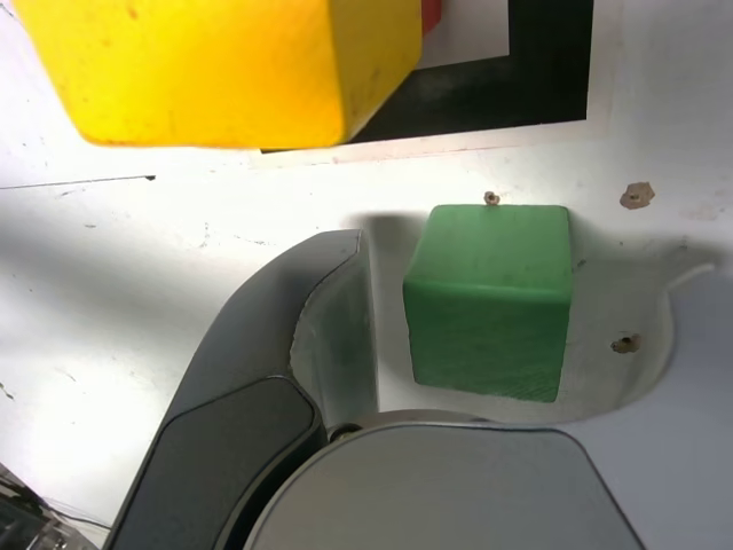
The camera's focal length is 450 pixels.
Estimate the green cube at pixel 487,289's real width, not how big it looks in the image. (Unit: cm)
3.9 cm

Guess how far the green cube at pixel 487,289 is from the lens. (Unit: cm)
10.8 cm

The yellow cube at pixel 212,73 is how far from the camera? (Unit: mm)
49 mm

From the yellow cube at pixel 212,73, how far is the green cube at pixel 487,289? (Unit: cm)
7.9 cm

